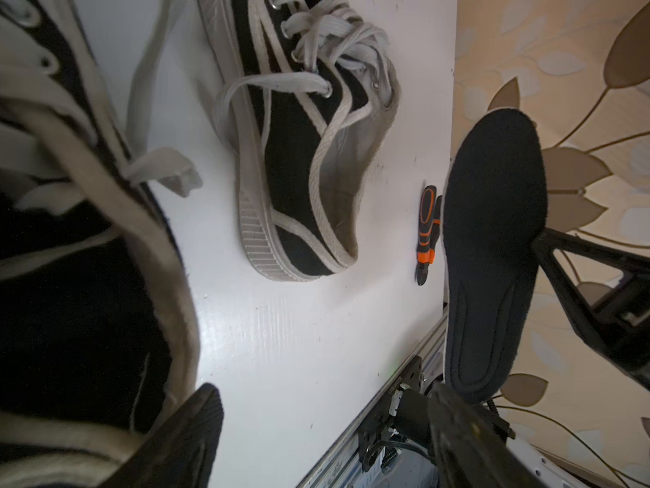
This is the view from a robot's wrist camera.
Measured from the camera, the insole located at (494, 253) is 0.22 m away.
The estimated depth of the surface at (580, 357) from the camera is 0.52 m.
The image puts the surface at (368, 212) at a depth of 0.33 m.
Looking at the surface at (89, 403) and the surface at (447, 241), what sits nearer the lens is the surface at (89, 403).
